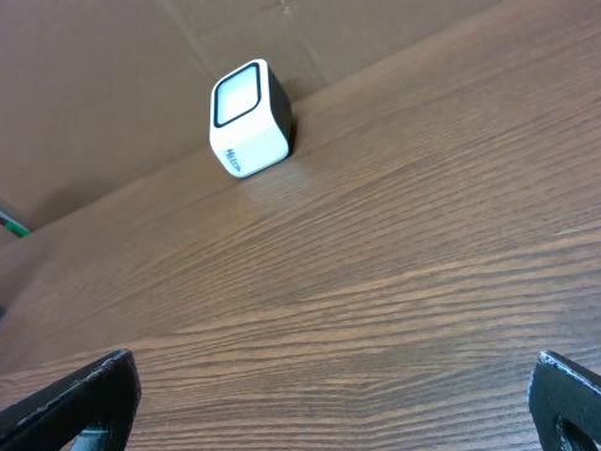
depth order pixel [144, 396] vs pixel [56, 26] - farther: Pixel [56, 26].
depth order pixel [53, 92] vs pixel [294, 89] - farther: Pixel [53, 92].
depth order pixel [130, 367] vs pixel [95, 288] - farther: Pixel [95, 288].
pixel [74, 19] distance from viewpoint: 23 in.
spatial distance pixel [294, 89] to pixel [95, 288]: 15 in.
